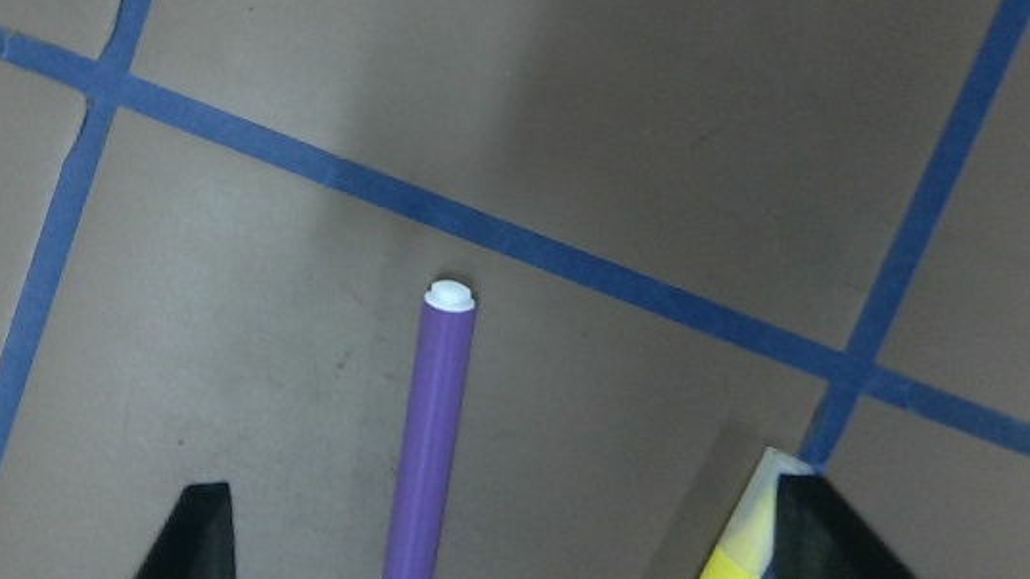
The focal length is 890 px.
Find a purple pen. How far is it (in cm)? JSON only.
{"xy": [447, 319], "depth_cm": 26.0}
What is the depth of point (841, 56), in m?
0.258
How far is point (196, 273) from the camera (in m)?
0.273
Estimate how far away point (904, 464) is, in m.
0.277
